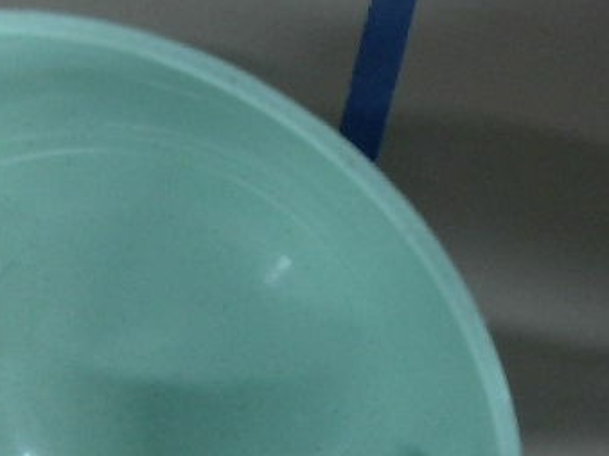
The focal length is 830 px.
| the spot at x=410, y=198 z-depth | 18cm. |
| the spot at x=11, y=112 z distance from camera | 16cm. |
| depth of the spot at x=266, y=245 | 18cm. |
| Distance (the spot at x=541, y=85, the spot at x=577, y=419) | 8cm. |
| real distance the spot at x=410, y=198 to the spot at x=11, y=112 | 8cm. |
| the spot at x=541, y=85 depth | 18cm. |
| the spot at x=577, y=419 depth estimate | 19cm. |
